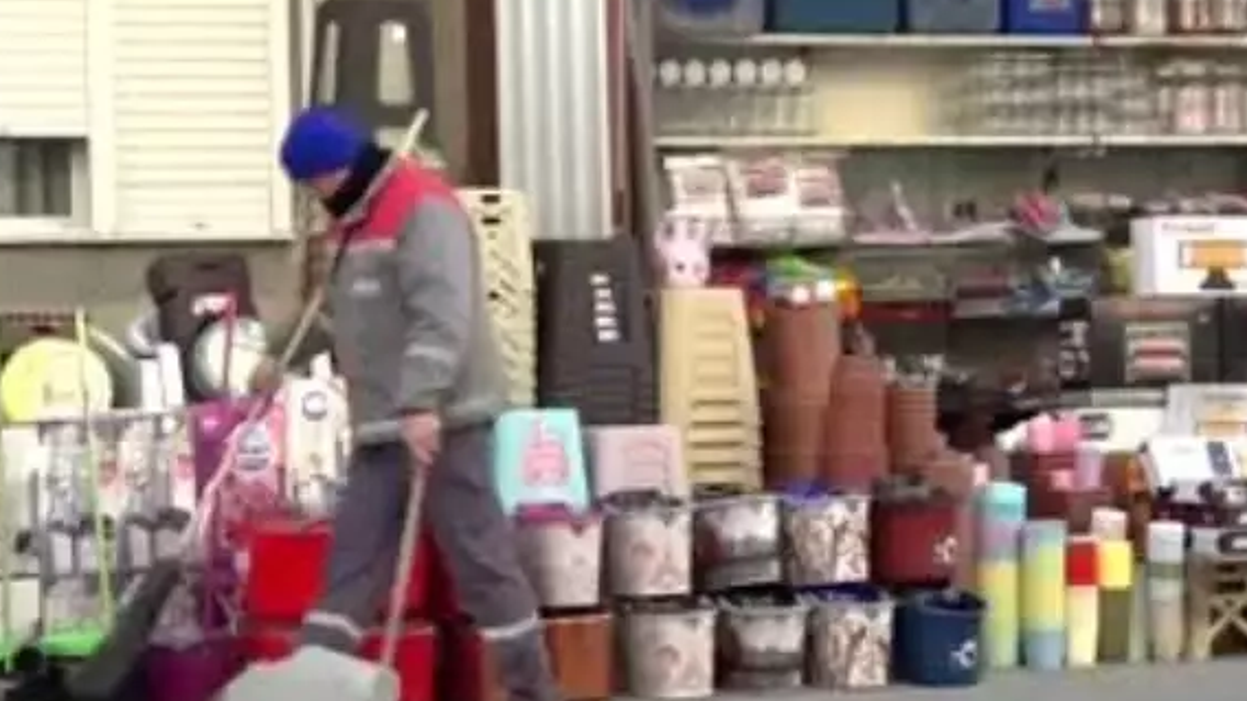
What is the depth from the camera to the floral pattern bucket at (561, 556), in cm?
1197.7
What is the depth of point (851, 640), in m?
12.54
